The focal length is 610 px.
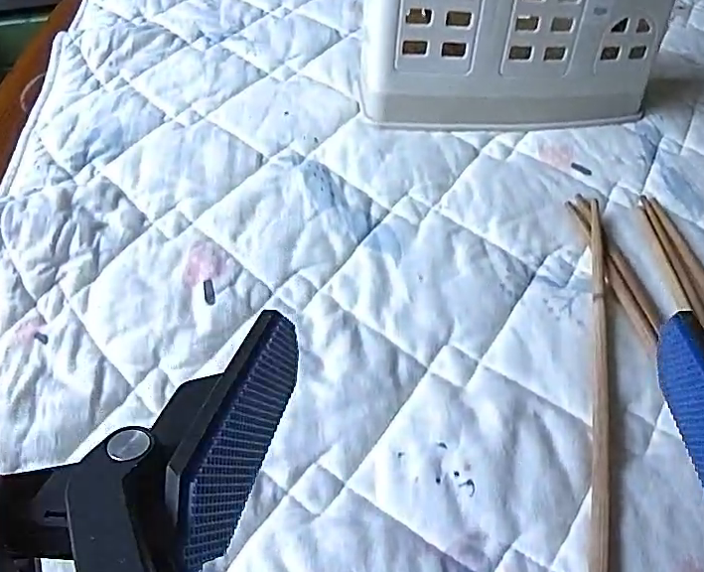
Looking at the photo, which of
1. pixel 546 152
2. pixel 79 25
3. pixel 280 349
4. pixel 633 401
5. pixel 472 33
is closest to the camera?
pixel 280 349

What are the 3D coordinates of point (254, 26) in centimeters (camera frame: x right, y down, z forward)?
(-8.1, -19.5, 44.1)

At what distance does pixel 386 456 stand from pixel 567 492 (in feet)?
0.22

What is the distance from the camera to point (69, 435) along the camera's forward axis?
8.80 inches

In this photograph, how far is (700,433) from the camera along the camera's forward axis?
9.3 centimetres

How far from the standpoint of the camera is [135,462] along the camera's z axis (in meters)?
0.08

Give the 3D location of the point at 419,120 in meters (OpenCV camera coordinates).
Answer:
(0.039, -0.098, 0.353)

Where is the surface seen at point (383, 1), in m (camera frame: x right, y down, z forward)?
(0.013, -0.149, 0.298)

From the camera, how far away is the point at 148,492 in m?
0.08

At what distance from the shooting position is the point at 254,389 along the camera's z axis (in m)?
0.10

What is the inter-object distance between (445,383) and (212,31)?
33.2cm

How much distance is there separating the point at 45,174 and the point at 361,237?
0.19 m

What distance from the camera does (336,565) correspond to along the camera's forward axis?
19.6 centimetres

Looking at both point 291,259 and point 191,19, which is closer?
point 291,259

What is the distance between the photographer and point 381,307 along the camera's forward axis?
10.58 inches

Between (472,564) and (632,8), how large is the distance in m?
0.31

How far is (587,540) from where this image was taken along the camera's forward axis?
0.648 ft

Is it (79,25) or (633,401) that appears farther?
(79,25)

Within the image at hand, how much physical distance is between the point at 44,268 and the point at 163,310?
0.07 m

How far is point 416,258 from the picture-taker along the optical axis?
287 millimetres

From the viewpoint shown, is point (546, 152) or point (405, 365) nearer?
point (405, 365)

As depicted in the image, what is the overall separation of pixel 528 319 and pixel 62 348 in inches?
8.17

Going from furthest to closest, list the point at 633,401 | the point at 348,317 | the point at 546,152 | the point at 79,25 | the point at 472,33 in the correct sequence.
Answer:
1. the point at 79,25
2. the point at 546,152
3. the point at 472,33
4. the point at 348,317
5. the point at 633,401
